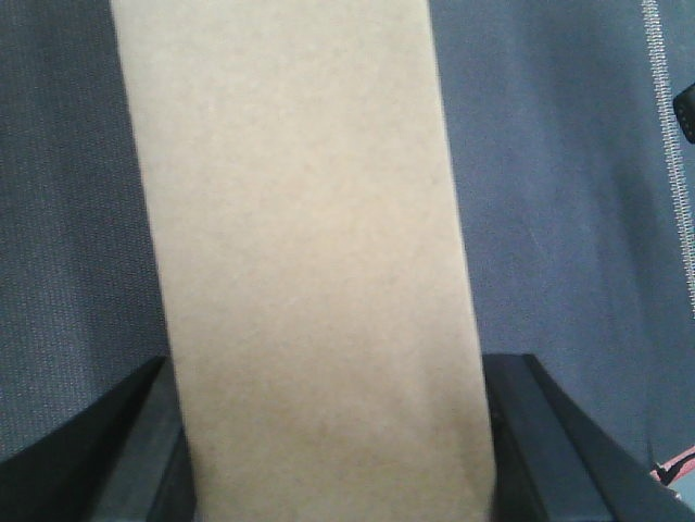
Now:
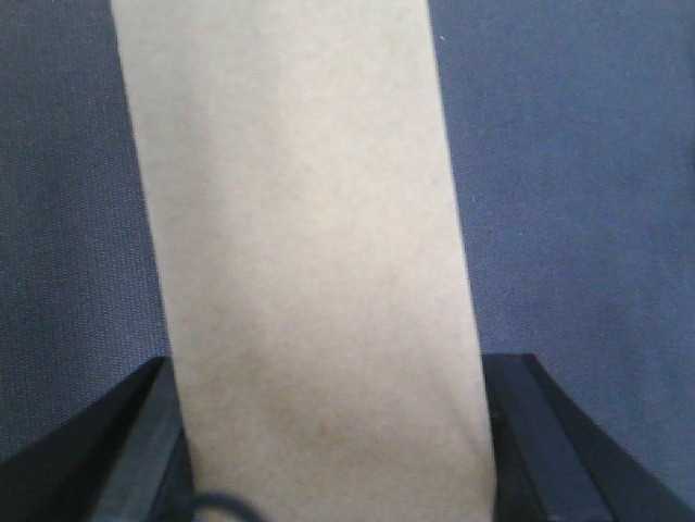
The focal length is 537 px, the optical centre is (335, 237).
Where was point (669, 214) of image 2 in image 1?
[537, 184]
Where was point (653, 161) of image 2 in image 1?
[524, 132]
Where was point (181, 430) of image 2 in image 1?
on the gripper
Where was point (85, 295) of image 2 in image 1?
out of view
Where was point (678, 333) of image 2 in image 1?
[542, 296]
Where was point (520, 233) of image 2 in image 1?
hidden
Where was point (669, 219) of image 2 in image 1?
[537, 188]
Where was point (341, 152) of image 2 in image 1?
moved
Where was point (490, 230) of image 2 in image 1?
hidden
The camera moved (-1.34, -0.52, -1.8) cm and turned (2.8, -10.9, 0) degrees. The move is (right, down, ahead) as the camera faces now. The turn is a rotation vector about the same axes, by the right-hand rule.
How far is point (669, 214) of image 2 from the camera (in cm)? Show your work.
Match in image 1: (537, 184)
Lens distortion: small
Without the rotation = (537, 184) rotated by (-2.8, 10.9, 0) degrees = (663, 207)
Shift in y = 207 - 214 = -7 px, too small to triangulate
Estimated depth: about 41.7 cm
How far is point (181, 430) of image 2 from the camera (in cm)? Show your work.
Match in image 1: it moves with the camera, so can't triangulate
Estimated depth: about 8.2 cm
